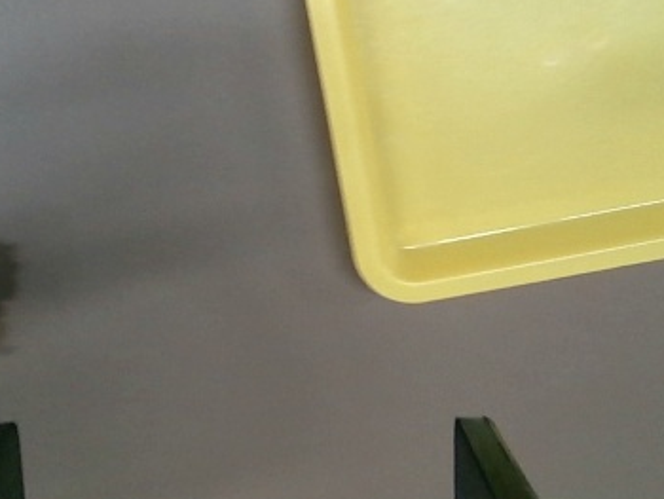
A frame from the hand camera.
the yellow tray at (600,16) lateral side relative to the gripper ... right
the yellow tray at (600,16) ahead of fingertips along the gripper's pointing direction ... 27.8 centimeters
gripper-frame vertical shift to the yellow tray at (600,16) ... up: 11.6 centimeters
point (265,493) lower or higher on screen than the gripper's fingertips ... lower
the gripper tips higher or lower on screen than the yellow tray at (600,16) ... lower
